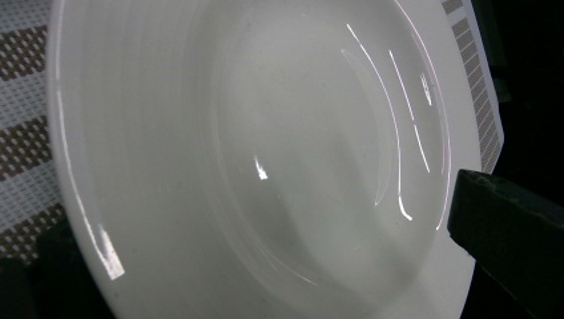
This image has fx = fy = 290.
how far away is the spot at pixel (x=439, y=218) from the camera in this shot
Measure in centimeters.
15.3 centimeters
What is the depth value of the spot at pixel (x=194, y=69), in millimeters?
83 millimeters
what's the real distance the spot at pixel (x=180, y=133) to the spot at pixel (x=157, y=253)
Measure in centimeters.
3.0 centimeters
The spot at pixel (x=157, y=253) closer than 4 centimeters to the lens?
nope
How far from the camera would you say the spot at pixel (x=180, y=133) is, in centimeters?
7.5 centimeters
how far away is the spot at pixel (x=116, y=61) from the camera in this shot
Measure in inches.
2.5 inches
